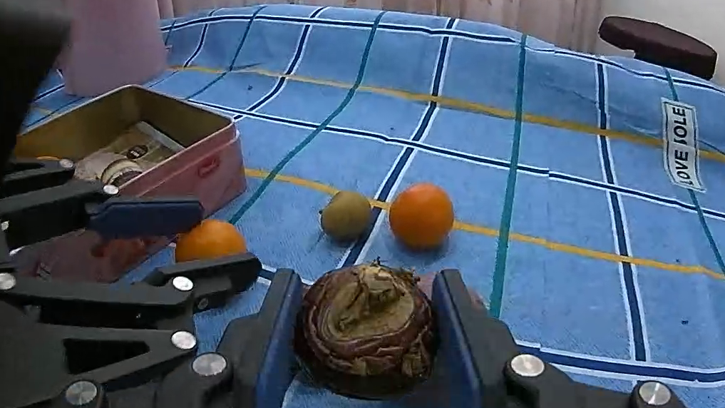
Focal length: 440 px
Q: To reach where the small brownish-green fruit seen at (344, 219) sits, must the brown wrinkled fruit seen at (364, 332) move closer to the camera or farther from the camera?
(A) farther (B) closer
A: A
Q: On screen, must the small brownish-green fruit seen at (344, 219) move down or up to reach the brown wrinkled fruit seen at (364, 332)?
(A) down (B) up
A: A
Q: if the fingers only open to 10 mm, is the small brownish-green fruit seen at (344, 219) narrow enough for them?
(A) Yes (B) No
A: B
